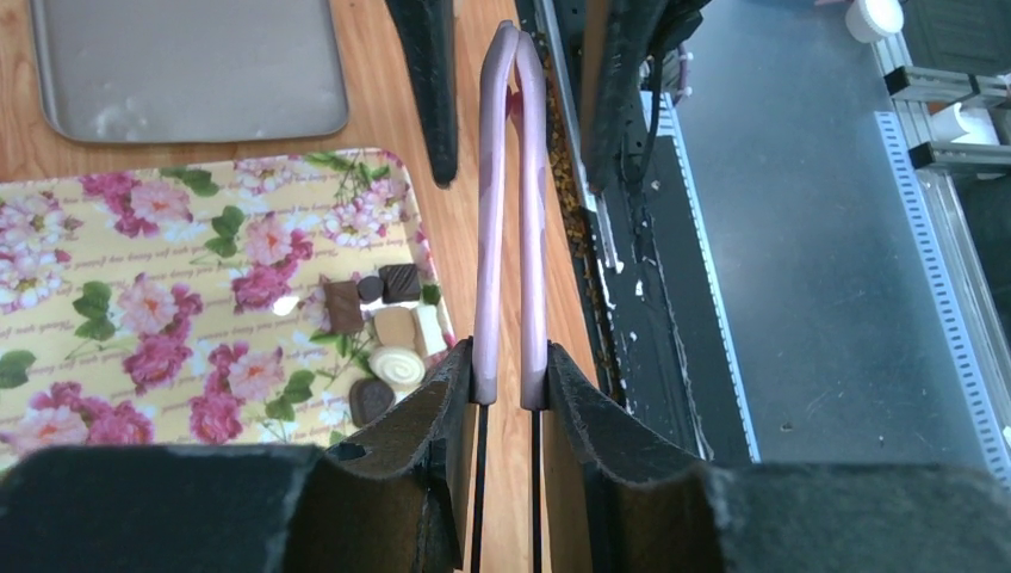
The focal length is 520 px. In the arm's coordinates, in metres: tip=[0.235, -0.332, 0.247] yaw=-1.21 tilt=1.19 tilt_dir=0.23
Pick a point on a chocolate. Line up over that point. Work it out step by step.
Chocolate: at (370, 396)
Spot straight below the gripper: (510, 351)
Gap right in the image ≈ -0.023 m
Gap up in the image ≈ 0.001 m
Image right, in the arm's axes = (cos(yaw), sin(yaw)) = (cos(-1.21), sin(-1.21)) = (0.353, -0.936)
Image up, in the arm's axes = (-sin(yaw), cos(yaw)) = (0.936, 0.353)
Move = gap right × image right + gap up × image up = -0.023 × (0.353, -0.936) + 0.001 × (0.936, 0.353) = (-0.007, 0.022) m
Goal = tip + move = (0.235, -0.332) + (-0.007, 0.022) = (0.228, -0.310) m
Distance to move = √((-0.007)² + 0.022²) = 0.023 m
Lined up already (within 0.02 m)? 0.023 ≥ 0.02, so no
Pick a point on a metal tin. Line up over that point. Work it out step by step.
Metal tin: at (180, 71)
Spot straight below the gripper: (510, 351)
Gap right in the image ≈ -0.171 m
Gap up in the image ≈ 0.219 m
Image right, in the arm's axes = (cos(yaw), sin(yaw)) = (cos(-1.21), sin(-1.21)) = (0.353, -0.936)
Image up, in the arm's axes = (-sin(yaw), cos(yaw)) = (0.936, 0.353)
Move = gap right × image right + gap up × image up = -0.171 × (0.353, -0.936) + 0.219 × (0.936, 0.353) = (0.145, 0.237) m
Goal = tip + move = (0.235, -0.332) + (0.145, 0.237) = (0.380, -0.095) m
Distance to move = √(0.145² + 0.237²) = 0.278 m
Lined up already (within 0.02 m)? 0.278 ≥ 0.02, so no
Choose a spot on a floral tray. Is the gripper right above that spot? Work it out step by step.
Floral tray: at (169, 346)
Spot straight below the gripper: (510, 351)
Gap right in the image ≈ -0.146 m
Gap up in the image ≈ 0.027 m
Image right, in the arm's axes = (cos(yaw), sin(yaw)) = (cos(-1.21), sin(-1.21)) = (0.353, -0.936)
Image up, in the arm's axes = (-sin(yaw), cos(yaw)) = (0.936, 0.353)
Move = gap right × image right + gap up × image up = -0.146 × (0.353, -0.936) + 0.027 × (0.936, 0.353) = (-0.026, 0.146) m
Goal = tip + move = (0.235, -0.332) + (-0.026, 0.146) = (0.209, -0.186) m
Distance to move = √((-0.026)² + 0.146²) = 0.148 m
Lined up (within 0.02 m)? 0.148 ≥ 0.02, so no
